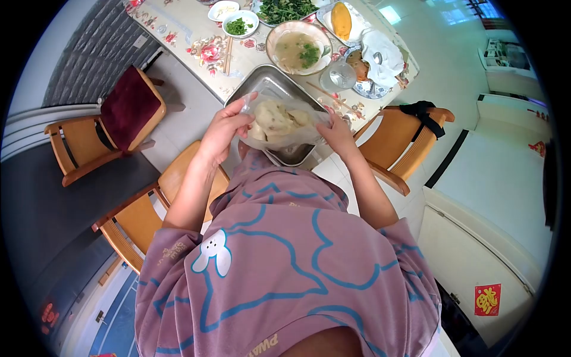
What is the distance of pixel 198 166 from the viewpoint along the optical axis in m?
0.29

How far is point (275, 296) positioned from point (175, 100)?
1.41m

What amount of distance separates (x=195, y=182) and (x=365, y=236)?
0.936 ft

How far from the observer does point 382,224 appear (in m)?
0.33

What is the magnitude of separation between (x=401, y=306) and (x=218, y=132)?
36.1cm

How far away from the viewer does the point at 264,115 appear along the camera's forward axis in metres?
0.39

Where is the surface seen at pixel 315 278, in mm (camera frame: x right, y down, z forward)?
(39, 97, 169)

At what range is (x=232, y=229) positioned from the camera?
219 mm

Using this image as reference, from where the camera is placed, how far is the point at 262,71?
1.462 ft

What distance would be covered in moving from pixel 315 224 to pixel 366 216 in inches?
6.98

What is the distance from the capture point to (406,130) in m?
0.59

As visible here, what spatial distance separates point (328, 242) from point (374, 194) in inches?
7.32

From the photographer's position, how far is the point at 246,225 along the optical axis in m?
0.23

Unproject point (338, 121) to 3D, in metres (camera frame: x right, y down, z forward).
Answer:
(0.143, -0.148, 0.394)

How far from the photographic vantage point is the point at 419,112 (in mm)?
484

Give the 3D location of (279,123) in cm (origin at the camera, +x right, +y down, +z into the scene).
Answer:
(0.4, -13.7, 39.8)

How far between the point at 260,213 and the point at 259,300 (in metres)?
0.13

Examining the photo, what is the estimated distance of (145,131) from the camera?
30.07 inches
